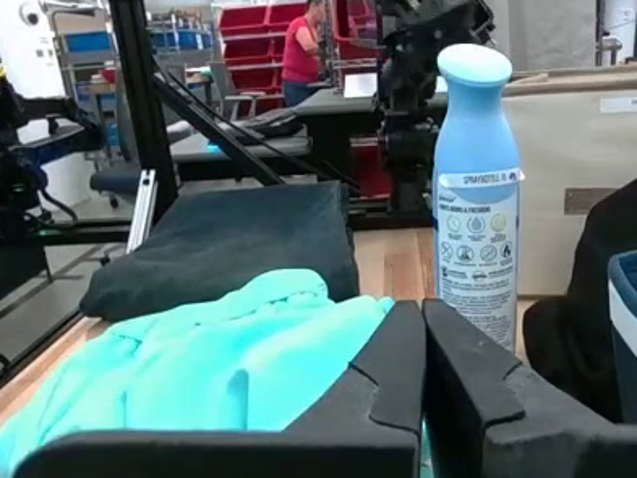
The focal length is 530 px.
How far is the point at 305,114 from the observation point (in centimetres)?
111.0

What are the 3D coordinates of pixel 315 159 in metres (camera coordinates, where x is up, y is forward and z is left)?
(0.174, 1.146, 0.004)

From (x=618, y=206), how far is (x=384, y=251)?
0.33 m

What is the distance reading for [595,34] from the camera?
225.9 centimetres

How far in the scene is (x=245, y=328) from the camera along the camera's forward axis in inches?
13.50

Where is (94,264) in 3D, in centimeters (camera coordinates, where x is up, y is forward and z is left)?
(-16.8, 350.0, 143.9)

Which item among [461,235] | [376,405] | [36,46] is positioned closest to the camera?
[376,405]

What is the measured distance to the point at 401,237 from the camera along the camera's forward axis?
737mm

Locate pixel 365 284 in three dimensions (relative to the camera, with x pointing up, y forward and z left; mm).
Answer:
(-52, 598, -56)

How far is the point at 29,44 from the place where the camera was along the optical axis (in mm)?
4060

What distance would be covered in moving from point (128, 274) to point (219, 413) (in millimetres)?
286

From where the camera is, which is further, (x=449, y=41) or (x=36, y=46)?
(x=36, y=46)

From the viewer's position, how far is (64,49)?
4495mm

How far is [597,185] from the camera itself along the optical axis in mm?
443

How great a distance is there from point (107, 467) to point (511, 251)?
1.153ft

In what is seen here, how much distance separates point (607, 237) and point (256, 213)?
0.36 m

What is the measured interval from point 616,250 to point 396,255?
1.064ft

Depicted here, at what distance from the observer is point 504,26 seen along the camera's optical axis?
2170mm

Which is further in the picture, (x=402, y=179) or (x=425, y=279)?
(x=402, y=179)

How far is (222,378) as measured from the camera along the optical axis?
30.4cm

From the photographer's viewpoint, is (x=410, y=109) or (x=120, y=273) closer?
(x=120, y=273)

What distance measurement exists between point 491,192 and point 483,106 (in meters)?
0.06

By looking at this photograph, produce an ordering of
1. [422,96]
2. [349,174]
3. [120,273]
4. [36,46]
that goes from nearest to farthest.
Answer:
[120,273] < [422,96] < [349,174] < [36,46]
